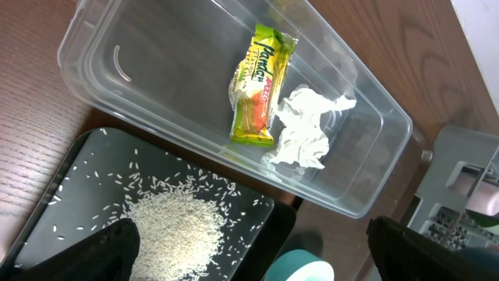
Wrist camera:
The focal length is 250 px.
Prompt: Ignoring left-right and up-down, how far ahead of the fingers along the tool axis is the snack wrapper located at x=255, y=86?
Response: approximately 18 centimeters

